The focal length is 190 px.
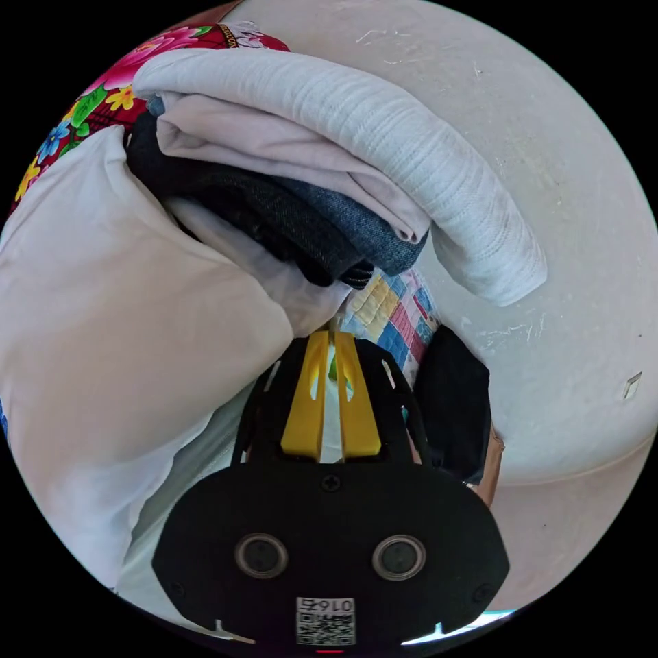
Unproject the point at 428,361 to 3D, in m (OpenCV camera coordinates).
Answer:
(0.258, 0.071, 0.475)

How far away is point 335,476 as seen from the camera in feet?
0.153

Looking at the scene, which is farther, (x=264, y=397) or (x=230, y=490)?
(x=264, y=397)

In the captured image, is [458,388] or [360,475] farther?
[458,388]

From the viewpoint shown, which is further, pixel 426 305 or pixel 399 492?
pixel 426 305

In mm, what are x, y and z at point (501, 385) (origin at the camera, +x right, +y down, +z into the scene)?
(719, 214, 610)

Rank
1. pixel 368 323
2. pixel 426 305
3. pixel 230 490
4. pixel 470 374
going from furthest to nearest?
1. pixel 426 305
2. pixel 470 374
3. pixel 368 323
4. pixel 230 490

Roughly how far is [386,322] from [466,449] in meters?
0.373

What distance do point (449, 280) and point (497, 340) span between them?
28.4 cm

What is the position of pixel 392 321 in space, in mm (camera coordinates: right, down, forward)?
(148, -32, 455)

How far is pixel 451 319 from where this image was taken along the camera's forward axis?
585 mm

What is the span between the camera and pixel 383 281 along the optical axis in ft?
1.587

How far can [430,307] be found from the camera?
1.946 feet

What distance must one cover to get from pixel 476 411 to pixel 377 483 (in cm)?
57.1

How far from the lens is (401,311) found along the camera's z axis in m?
0.490

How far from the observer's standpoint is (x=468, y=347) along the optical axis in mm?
588

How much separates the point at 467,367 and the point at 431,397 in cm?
22.0

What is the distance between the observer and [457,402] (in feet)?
1.355

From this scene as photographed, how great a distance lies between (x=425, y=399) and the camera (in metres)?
0.389

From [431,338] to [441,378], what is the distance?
15.5 centimetres

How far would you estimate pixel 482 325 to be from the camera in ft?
1.724

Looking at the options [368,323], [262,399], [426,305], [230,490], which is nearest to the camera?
[230,490]

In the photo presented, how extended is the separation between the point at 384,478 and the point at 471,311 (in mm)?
656
